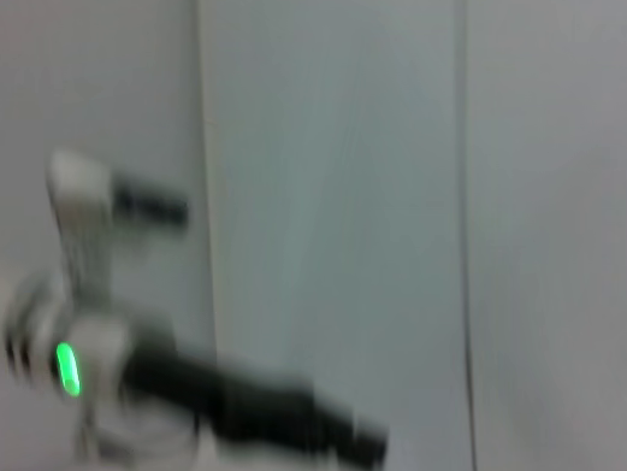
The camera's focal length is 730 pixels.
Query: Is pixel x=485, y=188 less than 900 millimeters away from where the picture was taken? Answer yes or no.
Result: Yes.
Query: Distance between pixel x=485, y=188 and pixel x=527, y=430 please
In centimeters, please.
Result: About 18.7 centimeters.
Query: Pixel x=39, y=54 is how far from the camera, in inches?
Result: About 28.0 inches.
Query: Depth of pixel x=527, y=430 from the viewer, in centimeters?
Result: About 55.3 centimeters.
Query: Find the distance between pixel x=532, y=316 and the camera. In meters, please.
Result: About 0.545 meters.
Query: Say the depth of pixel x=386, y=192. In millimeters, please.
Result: About 647 millimeters.
